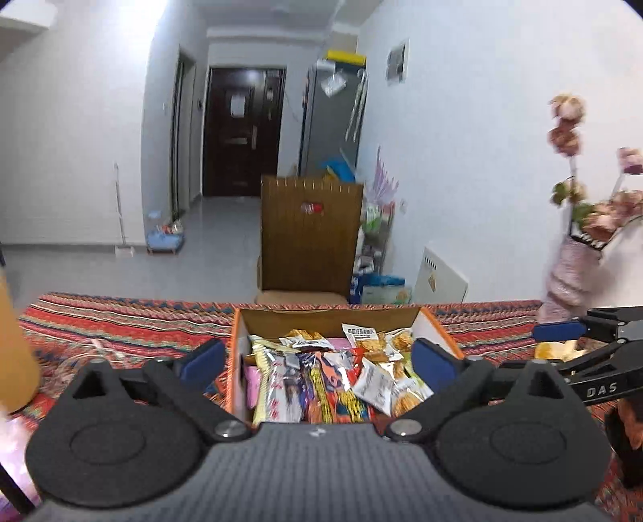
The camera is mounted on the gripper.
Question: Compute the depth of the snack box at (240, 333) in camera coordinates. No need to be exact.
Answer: Around 43 centimeters.

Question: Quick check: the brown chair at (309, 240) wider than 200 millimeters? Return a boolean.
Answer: true

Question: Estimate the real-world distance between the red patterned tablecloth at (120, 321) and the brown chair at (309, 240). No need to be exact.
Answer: It's about 79 centimeters.

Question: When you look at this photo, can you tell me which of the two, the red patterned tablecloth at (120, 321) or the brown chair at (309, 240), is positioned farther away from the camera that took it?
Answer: the brown chair

